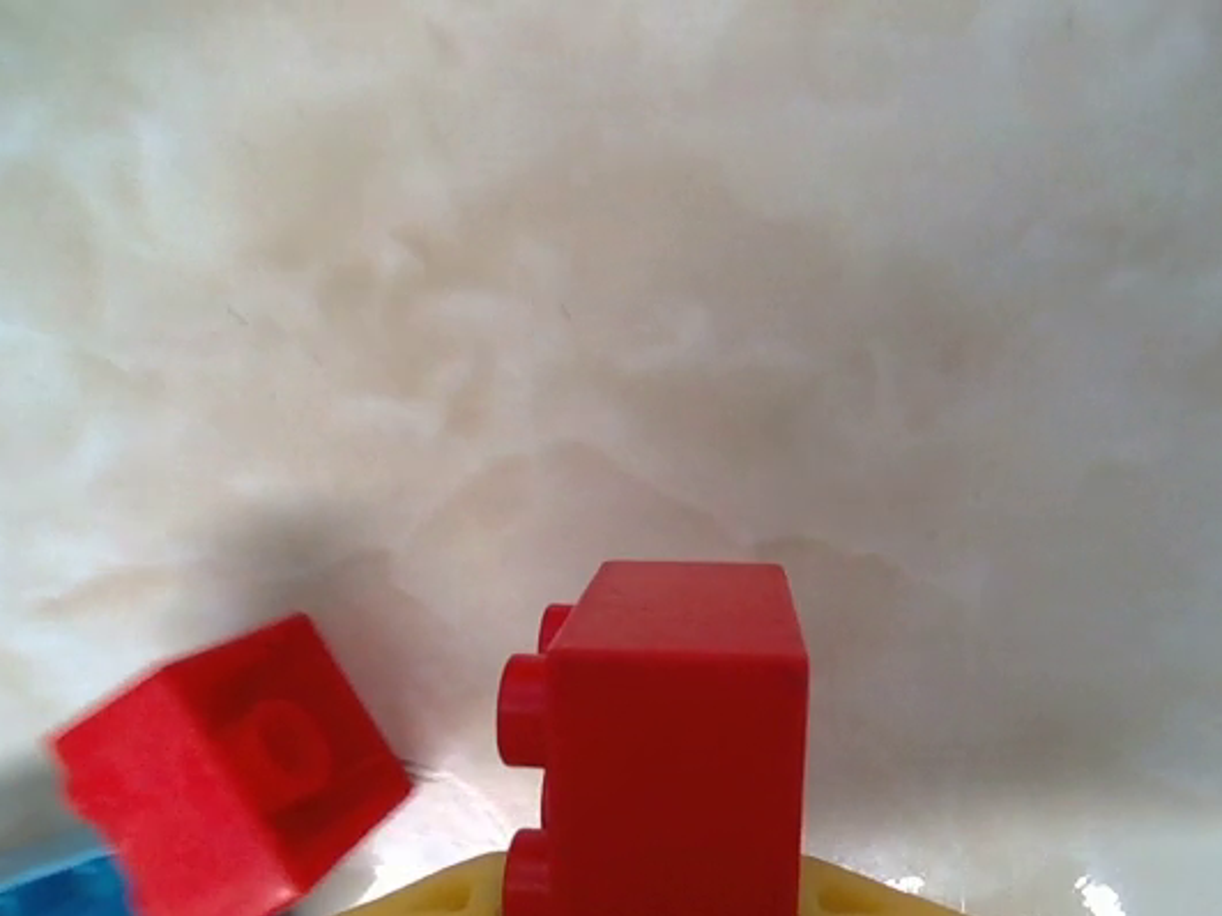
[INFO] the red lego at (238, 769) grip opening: 4 cm
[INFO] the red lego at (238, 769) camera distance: 10 cm
